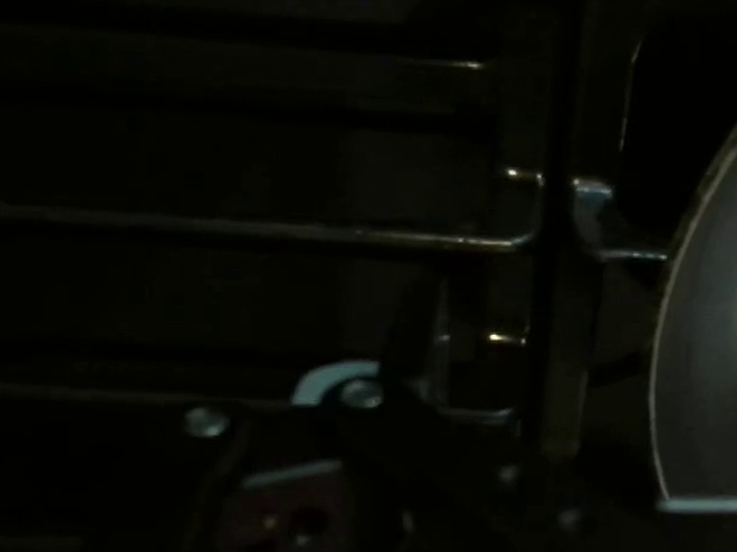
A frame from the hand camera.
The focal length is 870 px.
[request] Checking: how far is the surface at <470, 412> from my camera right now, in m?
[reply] 0.26 metres.
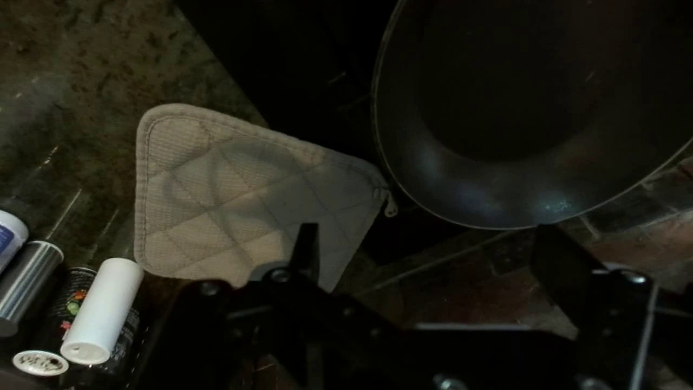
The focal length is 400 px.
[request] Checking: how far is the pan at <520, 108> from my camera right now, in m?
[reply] 0.27 metres.
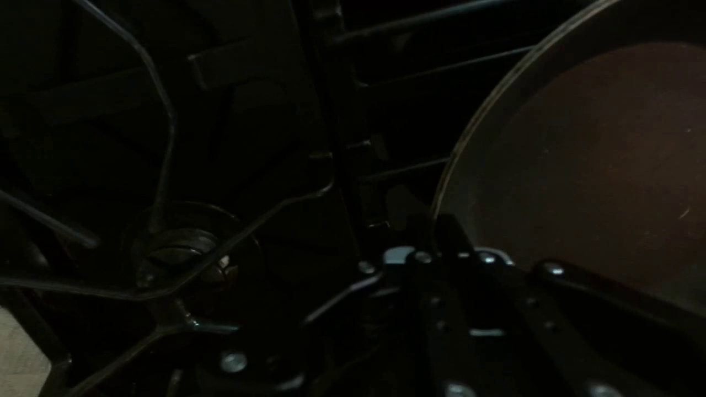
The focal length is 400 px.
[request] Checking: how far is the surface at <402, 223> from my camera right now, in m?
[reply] 0.24 metres.
